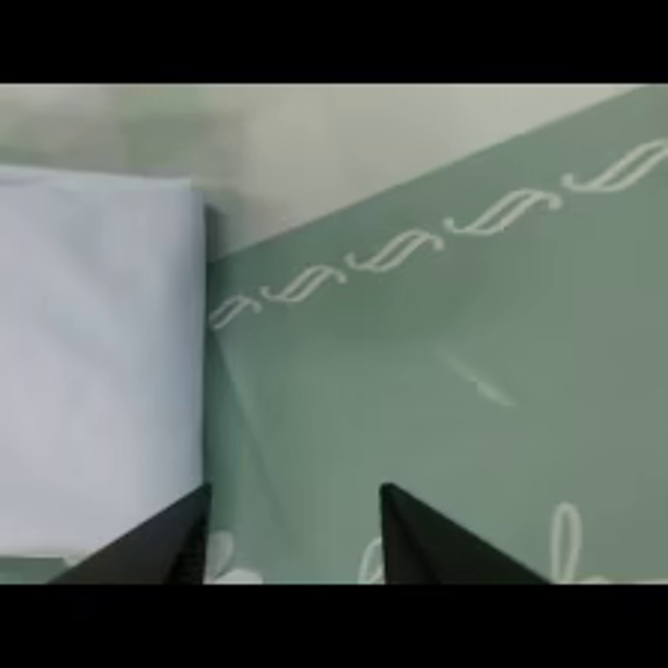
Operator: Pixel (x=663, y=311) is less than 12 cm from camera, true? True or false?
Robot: false
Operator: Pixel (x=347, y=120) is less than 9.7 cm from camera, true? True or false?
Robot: false
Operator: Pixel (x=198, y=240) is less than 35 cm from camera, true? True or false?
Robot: true
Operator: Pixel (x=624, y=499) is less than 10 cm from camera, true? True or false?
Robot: false
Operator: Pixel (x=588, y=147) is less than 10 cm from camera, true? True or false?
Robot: false
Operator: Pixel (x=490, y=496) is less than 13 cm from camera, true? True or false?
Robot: false
